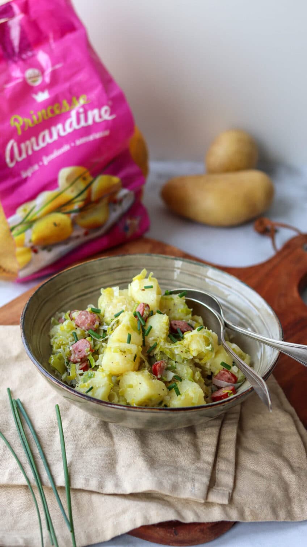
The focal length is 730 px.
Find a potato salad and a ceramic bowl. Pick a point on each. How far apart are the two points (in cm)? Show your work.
Potato salad: at (142, 350), depth ≈ 50.8 cm
Ceramic bowl: at (167, 276), depth ≈ 59.6 cm
Offset across the image ≈ 5.4 cm
Depth offset = 59.6 - 50.8 = 8.8 cm
Total distance = sqrt(offset across the image^2 + depth offset^2) = sqrt(5.4^2 + 8.8^2) = 10.3 cm
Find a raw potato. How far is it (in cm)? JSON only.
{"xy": [220, 197], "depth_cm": 78.3}
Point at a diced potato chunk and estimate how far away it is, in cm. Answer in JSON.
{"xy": [142, 389], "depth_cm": 46.9}
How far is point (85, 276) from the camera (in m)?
0.584
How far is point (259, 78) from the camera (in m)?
0.863
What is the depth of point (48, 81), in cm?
66.4
